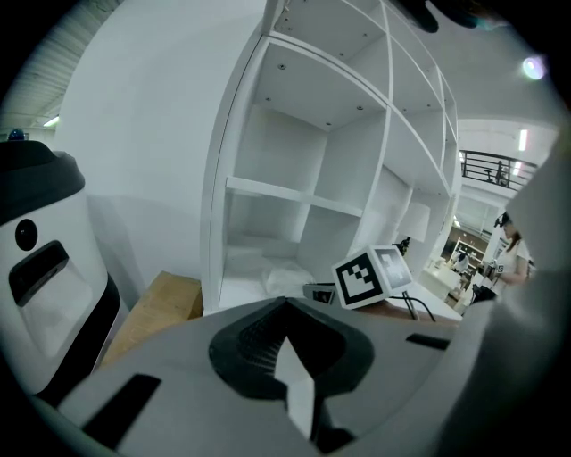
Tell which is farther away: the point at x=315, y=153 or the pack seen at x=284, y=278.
the point at x=315, y=153
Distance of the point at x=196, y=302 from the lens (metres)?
0.334 metres
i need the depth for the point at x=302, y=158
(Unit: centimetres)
42.3 centimetres
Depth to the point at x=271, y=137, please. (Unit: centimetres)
37.1 centimetres
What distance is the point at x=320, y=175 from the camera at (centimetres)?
41.7 centimetres
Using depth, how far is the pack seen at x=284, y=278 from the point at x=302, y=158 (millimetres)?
382 millimetres
